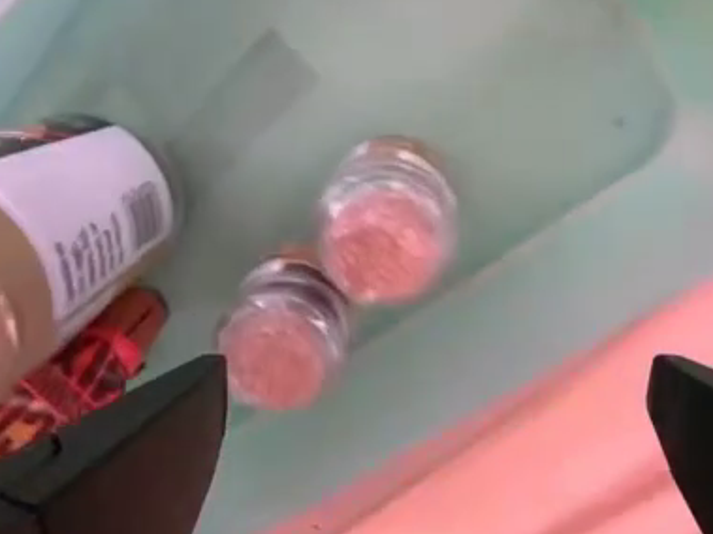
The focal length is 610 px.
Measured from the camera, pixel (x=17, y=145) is 15.5 centimeters away.
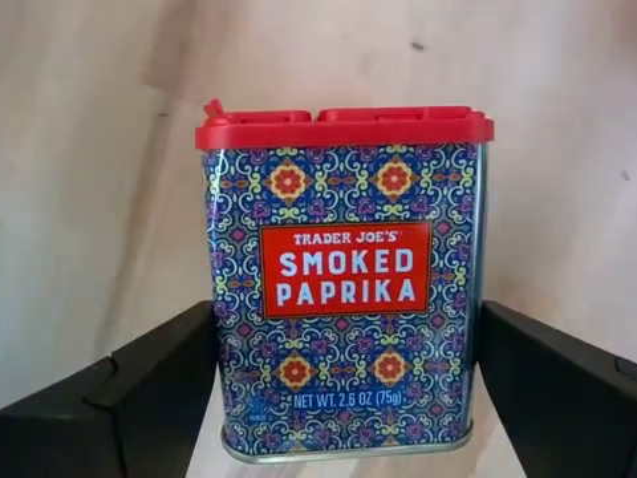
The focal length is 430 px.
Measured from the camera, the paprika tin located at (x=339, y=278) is 8.9 centimeters away.
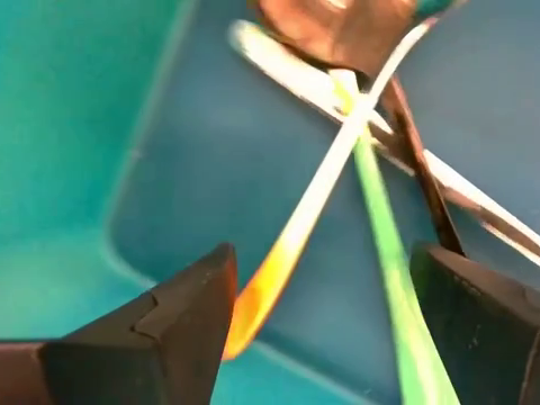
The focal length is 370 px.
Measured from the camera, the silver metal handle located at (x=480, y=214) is 10.6 centimeters away.
